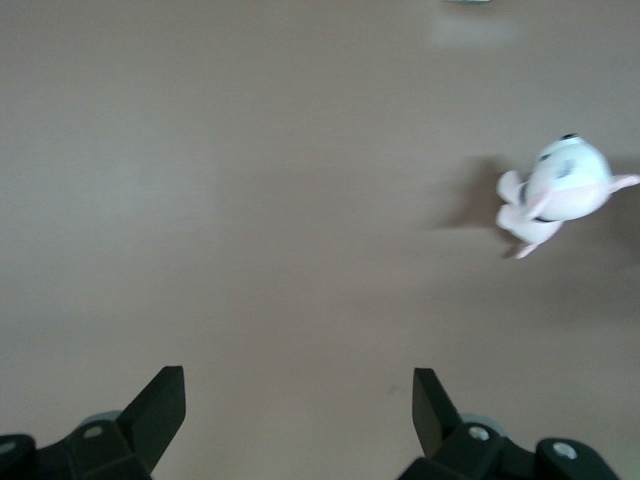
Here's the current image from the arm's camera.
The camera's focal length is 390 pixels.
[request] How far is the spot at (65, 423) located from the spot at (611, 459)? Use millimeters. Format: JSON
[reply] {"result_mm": 968}
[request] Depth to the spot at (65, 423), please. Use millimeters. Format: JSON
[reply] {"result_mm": 622}
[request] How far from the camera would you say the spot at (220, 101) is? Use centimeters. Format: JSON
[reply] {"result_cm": 60.0}
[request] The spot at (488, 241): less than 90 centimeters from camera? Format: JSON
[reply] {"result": true}
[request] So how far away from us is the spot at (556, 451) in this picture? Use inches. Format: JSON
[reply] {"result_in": 3.7}
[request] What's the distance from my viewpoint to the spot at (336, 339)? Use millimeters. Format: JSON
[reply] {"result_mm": 652}
